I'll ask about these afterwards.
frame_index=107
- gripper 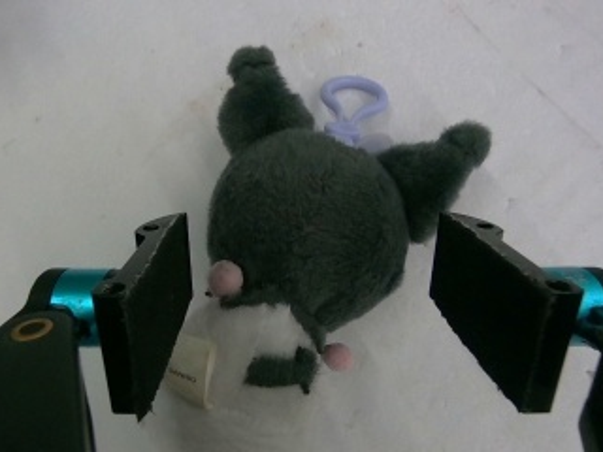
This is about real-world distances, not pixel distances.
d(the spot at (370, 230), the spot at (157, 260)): 2 inches
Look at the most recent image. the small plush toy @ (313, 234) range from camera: 3 inches
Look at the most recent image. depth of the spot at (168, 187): 6 inches
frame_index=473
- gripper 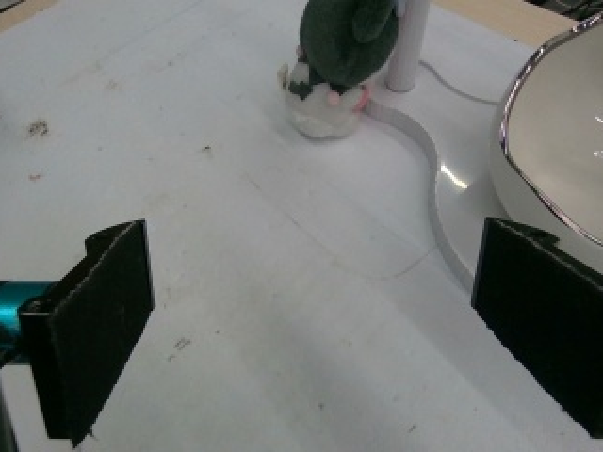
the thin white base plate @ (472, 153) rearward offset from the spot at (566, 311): 7 inches
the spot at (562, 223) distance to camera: 7 inches
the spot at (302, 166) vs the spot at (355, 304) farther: the spot at (302, 166)
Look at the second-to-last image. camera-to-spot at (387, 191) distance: 4 inches
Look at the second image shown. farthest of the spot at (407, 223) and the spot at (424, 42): the spot at (424, 42)
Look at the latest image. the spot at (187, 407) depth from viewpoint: 8 inches
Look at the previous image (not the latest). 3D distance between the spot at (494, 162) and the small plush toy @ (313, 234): 4 inches
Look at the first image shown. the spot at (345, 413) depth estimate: 5 inches
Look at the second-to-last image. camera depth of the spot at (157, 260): 3 inches
